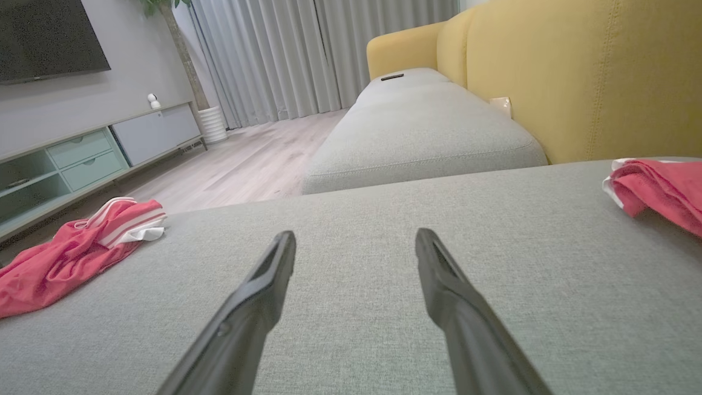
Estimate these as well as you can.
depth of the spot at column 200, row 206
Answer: 164 cm or so.
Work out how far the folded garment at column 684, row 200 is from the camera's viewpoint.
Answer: Somewhere near 21 cm.
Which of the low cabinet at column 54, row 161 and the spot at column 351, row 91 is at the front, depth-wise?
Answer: The low cabinet at column 54, row 161 is the nearer one.
